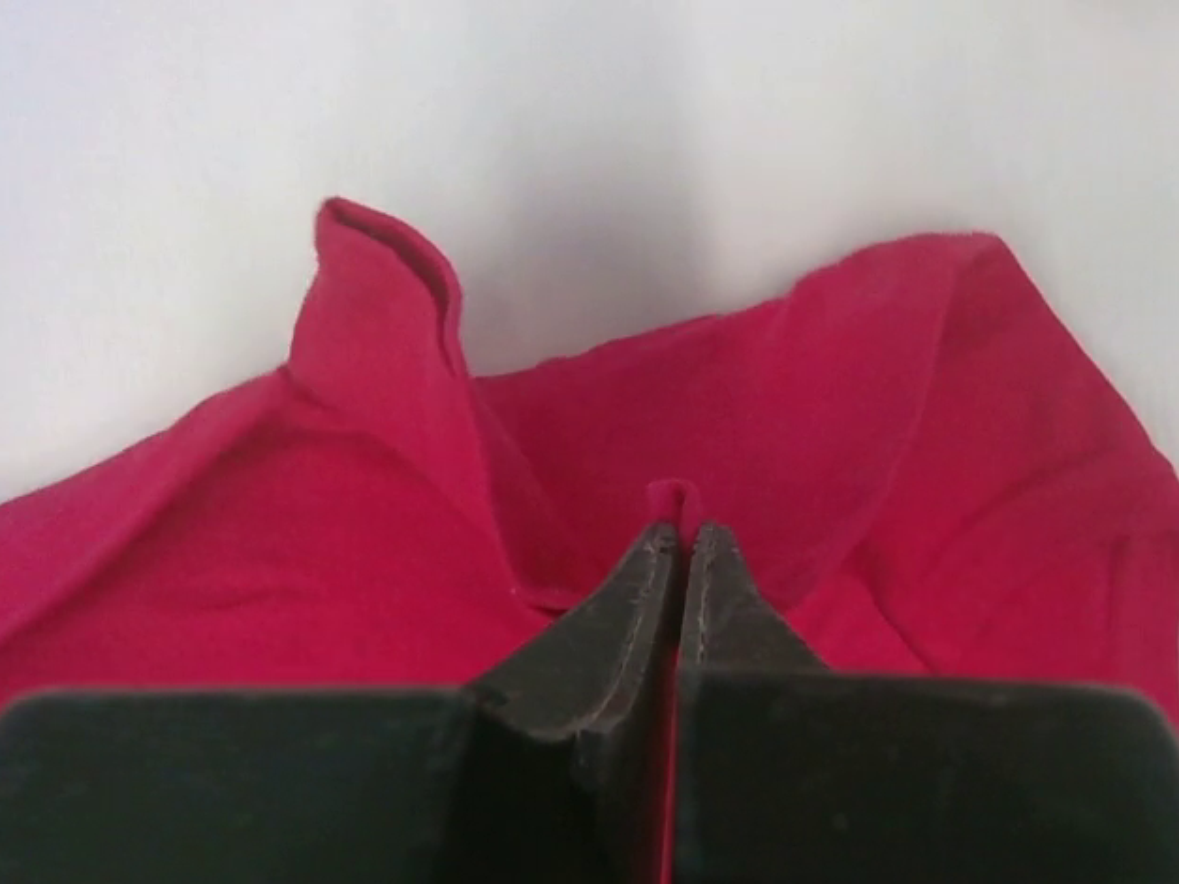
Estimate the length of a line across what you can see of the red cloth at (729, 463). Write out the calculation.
True size ≈ 38.6 cm
Edges: (1, 506), (1146, 439)
Size in pixels = √((1146 - 1)² + (506 - 439)²) = 1147 px
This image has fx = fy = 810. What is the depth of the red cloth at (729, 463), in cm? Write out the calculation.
Depth = focal length × true size / size in pixels = 810 × 38.6 / 1147 = 27.3 cm
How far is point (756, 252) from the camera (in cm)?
26.2
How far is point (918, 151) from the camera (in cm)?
25.8
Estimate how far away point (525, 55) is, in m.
0.26
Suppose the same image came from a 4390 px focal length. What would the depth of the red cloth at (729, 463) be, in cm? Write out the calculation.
Depth = focal length × true size / size in pixels = 4390 × 38.6 / 1147 = 147.7 cm
